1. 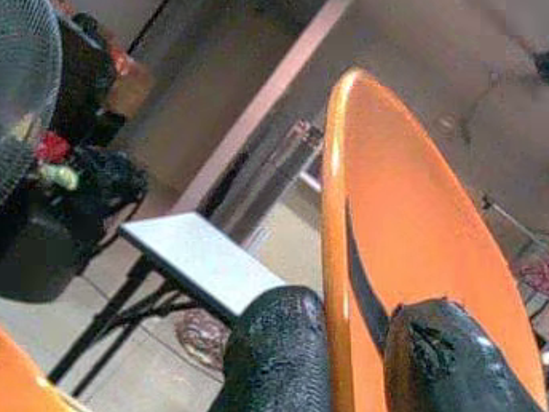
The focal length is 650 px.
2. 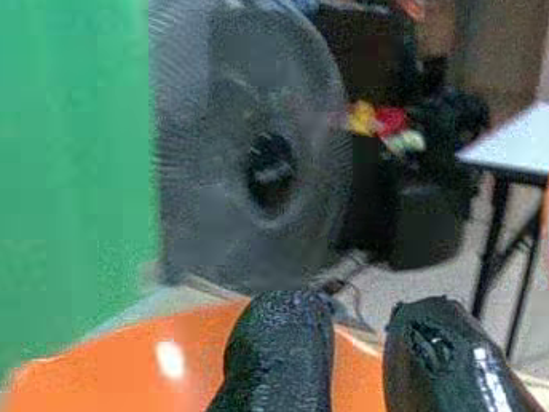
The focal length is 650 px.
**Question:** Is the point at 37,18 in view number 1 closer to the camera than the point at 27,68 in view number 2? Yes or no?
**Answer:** No

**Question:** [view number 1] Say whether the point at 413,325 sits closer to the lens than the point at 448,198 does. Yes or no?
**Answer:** Yes

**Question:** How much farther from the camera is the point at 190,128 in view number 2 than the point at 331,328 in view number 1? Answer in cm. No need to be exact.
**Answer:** 64 centimeters

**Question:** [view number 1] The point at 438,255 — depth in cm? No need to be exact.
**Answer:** About 22 centimeters

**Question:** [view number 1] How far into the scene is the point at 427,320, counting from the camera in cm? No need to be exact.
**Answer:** About 8 centimeters

